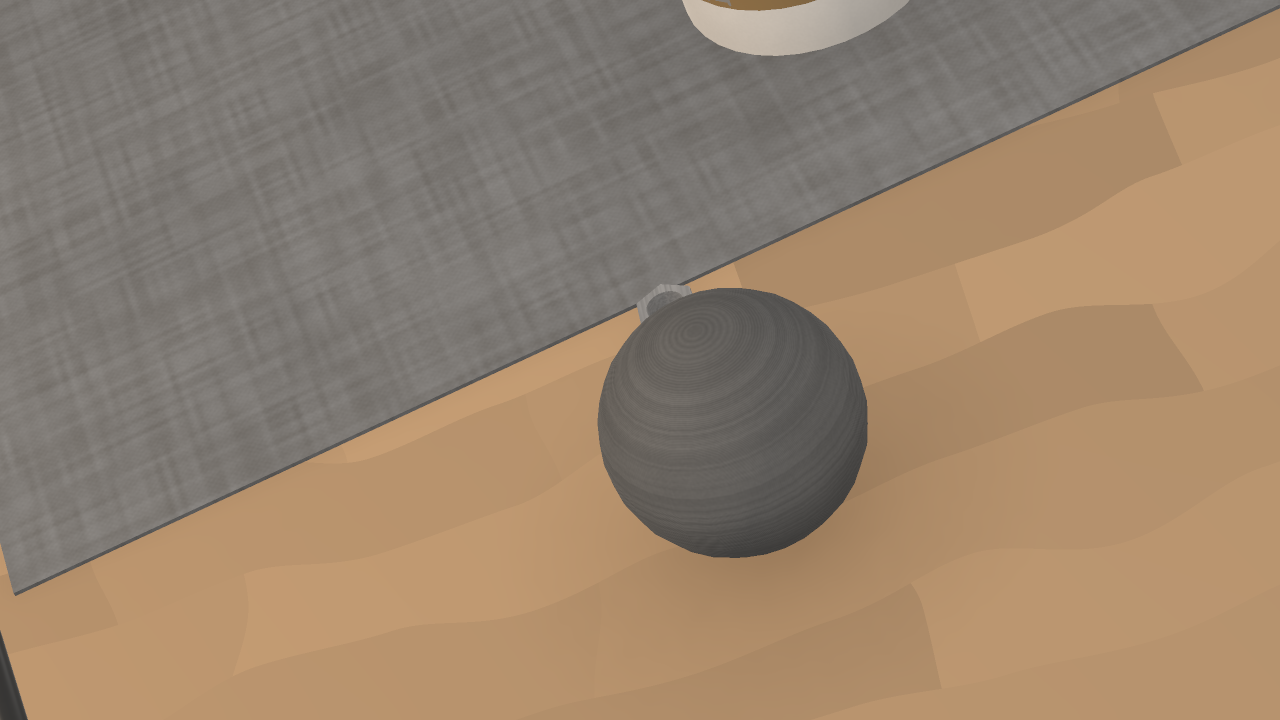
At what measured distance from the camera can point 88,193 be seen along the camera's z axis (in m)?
0.918

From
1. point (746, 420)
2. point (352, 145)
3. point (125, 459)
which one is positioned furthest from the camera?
point (352, 145)

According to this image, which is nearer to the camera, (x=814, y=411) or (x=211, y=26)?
(x=814, y=411)

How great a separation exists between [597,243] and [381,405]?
65 mm

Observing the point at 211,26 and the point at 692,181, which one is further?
the point at 211,26

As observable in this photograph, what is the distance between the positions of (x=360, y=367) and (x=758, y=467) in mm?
147

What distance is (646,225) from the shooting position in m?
0.846

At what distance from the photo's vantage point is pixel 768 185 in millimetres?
842

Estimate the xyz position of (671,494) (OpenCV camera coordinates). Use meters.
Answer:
(0.006, 0.027, 0.733)

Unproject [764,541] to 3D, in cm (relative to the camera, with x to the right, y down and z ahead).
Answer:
(2.6, 3.7, 74.0)

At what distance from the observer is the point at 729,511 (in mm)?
731

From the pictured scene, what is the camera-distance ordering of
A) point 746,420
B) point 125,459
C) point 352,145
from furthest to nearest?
point 352,145, point 125,459, point 746,420

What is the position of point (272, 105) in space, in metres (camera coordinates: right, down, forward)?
(-0.094, -0.065, 0.920)

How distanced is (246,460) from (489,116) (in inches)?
4.56

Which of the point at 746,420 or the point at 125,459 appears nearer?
the point at 746,420

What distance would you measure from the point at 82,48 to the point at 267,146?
0.082m

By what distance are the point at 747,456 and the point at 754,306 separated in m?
0.033

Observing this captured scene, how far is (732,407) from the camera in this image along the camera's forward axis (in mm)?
725

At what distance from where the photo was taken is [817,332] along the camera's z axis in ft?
2.431

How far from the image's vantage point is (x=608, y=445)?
743 mm

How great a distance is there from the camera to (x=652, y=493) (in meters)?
0.736

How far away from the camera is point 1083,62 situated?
0.838 m

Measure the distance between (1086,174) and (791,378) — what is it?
119mm
